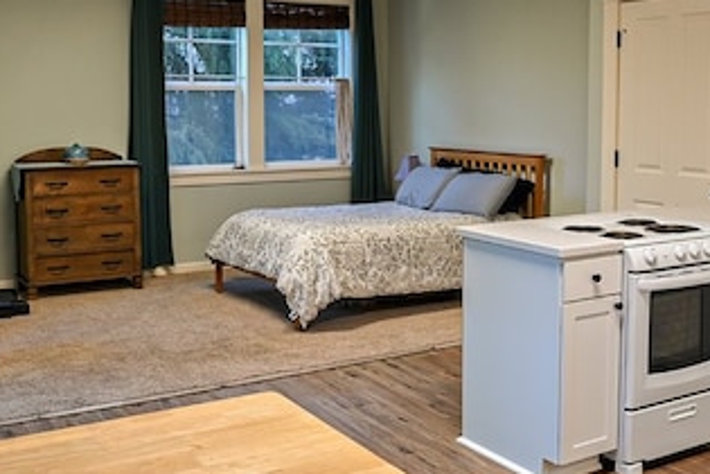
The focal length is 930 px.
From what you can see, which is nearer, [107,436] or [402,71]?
[107,436]

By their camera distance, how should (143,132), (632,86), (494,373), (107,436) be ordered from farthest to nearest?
(143,132) → (632,86) → (494,373) → (107,436)

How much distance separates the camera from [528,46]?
6.61 m

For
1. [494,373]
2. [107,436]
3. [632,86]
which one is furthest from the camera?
[632,86]

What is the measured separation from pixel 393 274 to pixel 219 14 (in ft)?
9.77

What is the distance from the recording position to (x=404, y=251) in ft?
19.5

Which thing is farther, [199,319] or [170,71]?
[170,71]

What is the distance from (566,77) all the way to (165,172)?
322 cm

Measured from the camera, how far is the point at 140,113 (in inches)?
287

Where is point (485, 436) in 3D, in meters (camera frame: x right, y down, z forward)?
(0.52, 0.78, 3.67)

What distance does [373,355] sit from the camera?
16.8ft

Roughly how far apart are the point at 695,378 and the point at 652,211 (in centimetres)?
92

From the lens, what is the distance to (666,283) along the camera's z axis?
11.1ft

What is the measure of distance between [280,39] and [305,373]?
155 inches

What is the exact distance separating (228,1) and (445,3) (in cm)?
178

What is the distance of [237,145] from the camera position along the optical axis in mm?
7901

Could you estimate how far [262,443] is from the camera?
171cm

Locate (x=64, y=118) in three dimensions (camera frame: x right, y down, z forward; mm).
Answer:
(-2190, -900, 7107)

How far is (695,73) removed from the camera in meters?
4.76

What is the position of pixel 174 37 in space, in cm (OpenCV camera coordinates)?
(-146, -162, 755)

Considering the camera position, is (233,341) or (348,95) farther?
(348,95)

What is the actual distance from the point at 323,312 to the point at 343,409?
1919mm

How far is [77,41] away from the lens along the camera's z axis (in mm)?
7084
